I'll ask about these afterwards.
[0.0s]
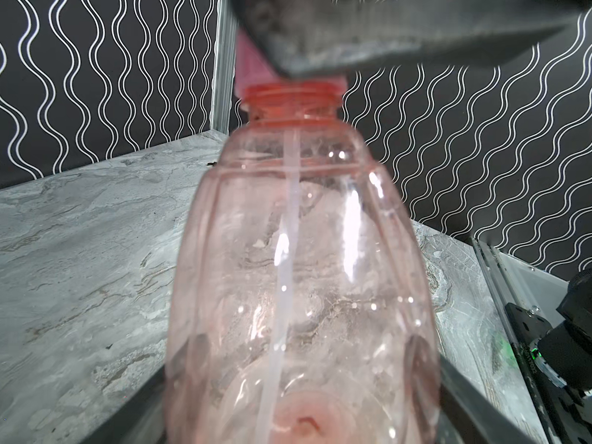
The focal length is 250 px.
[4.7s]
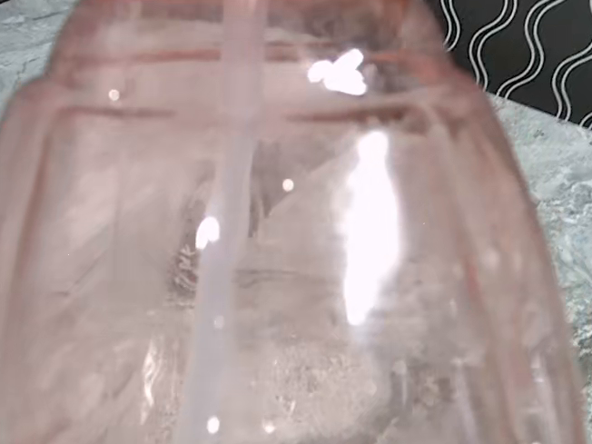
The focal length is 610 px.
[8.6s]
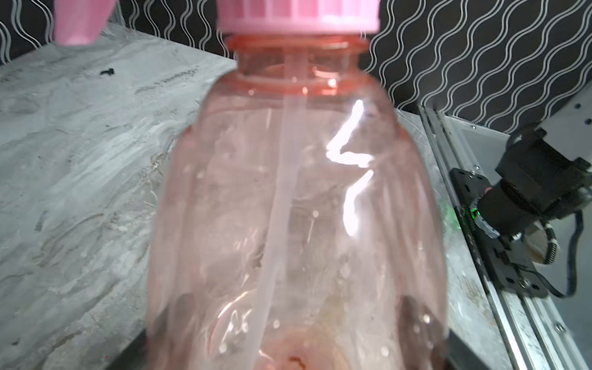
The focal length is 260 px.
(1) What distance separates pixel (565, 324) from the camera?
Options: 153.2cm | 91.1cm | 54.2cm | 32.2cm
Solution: 32.2cm
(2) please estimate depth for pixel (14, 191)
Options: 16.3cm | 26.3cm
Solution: 26.3cm
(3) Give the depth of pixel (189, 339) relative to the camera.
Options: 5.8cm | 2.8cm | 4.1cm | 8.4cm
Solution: 8.4cm
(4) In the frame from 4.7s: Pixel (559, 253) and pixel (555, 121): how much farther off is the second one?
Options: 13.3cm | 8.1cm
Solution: 13.3cm
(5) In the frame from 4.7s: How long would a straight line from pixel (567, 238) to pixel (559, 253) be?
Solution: 2.1cm
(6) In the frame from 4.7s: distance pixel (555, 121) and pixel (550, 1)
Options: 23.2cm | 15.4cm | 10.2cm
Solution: 10.2cm
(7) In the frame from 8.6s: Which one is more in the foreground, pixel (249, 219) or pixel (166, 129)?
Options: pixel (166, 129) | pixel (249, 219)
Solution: pixel (249, 219)
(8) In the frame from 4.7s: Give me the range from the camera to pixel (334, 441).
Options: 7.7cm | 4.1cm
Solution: 7.7cm
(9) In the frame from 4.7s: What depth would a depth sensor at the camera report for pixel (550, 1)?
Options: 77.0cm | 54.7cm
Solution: 54.7cm
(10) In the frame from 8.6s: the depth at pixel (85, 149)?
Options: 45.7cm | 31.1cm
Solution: 31.1cm
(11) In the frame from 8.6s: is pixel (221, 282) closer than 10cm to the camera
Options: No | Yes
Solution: Yes
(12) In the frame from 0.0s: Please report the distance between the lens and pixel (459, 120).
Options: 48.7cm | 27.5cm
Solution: 48.7cm
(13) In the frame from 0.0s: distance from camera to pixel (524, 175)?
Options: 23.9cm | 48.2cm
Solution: 48.2cm
